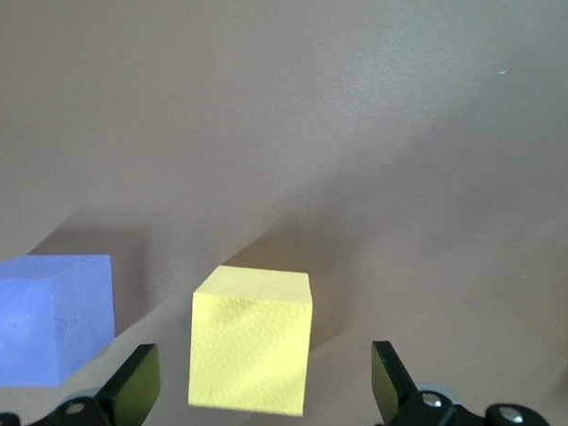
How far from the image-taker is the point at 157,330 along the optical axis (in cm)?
24.8

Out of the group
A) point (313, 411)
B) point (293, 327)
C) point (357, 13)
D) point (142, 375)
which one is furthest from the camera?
point (313, 411)

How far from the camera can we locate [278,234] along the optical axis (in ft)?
0.785

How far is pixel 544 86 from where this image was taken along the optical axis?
22.4 cm

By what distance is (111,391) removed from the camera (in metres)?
0.114

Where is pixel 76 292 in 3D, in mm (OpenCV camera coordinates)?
(-120, 46, 208)

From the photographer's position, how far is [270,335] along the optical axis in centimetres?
18.5

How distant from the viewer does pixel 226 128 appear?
0.771 ft

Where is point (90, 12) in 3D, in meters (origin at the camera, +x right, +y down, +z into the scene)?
(-0.124, -0.128, 0.232)

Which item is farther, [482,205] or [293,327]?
[482,205]

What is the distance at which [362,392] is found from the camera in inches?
9.66

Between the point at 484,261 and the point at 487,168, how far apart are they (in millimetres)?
61

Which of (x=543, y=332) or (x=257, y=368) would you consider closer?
(x=257, y=368)

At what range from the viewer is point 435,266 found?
23.6cm

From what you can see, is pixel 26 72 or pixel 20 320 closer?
pixel 20 320

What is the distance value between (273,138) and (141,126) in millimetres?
87

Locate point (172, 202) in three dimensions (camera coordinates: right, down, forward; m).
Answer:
(-0.074, -0.007, 0.240)

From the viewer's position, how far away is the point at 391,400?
0.119m

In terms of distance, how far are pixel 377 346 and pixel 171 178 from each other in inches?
6.54

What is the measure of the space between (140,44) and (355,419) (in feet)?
0.951

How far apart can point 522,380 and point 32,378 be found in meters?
0.301

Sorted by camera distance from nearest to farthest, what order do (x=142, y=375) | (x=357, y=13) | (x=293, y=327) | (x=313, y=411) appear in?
(x=142, y=375), (x=293, y=327), (x=357, y=13), (x=313, y=411)

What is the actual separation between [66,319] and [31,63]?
0.546 ft
